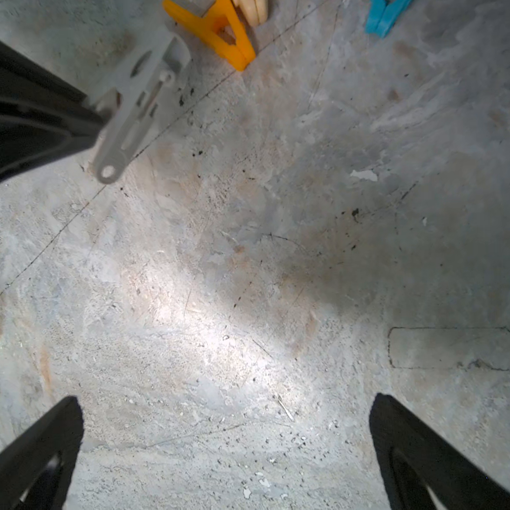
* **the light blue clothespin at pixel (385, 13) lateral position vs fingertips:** 7 cm right
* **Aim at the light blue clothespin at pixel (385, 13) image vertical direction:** up
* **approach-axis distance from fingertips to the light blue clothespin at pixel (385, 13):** 9 cm
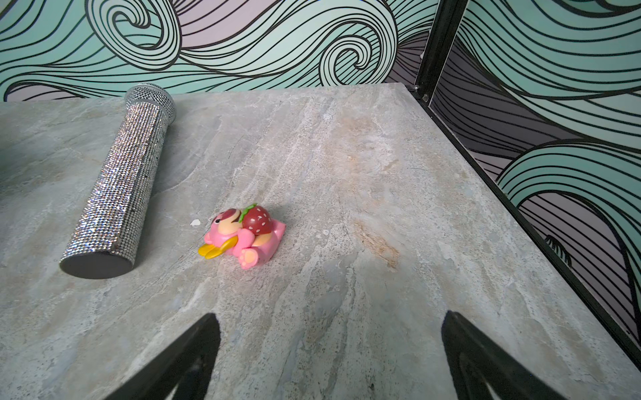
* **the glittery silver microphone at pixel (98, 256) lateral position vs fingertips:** 16 cm left
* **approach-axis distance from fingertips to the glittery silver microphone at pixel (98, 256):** 6 cm
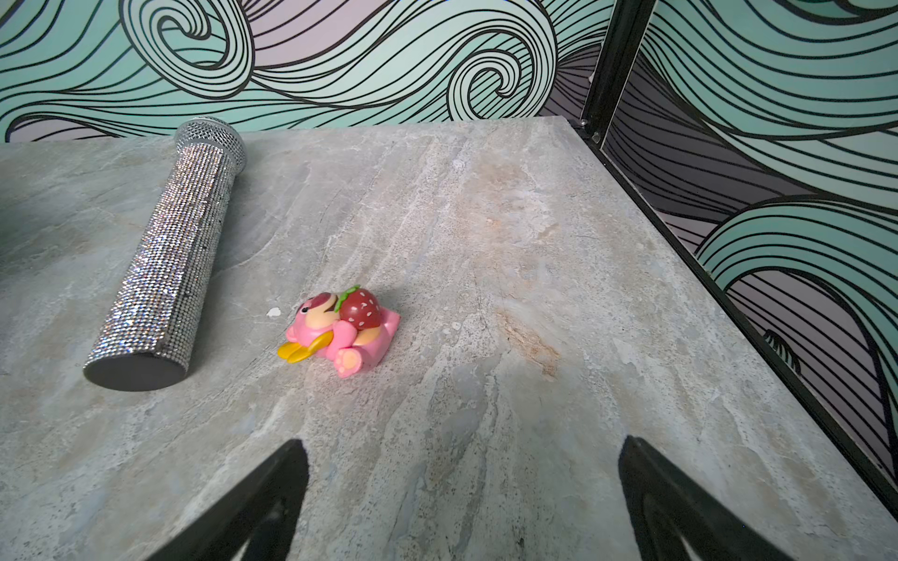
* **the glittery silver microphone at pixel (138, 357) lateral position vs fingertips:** 16 cm left
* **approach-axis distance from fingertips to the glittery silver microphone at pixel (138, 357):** 6 cm
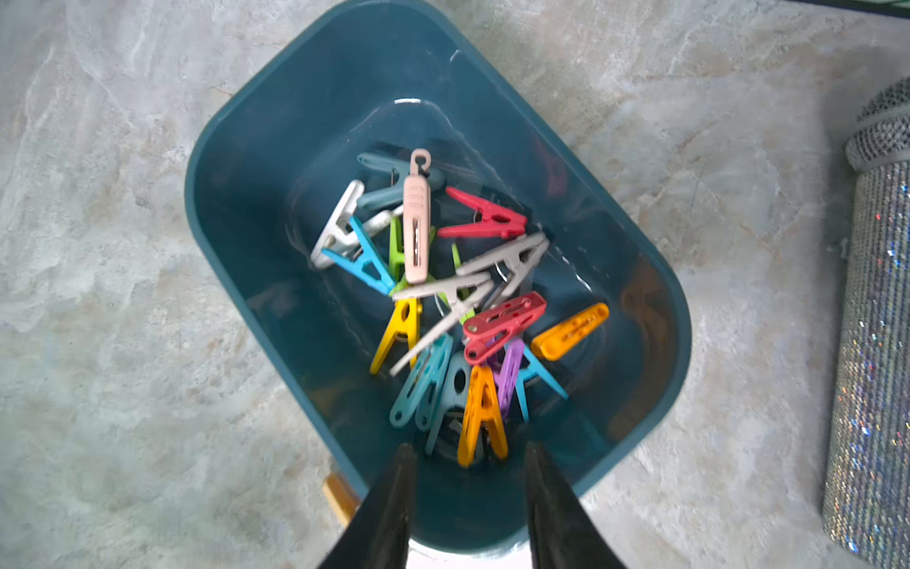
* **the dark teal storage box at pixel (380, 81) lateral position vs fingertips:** 5 cm left
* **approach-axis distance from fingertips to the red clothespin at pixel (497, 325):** 9 cm
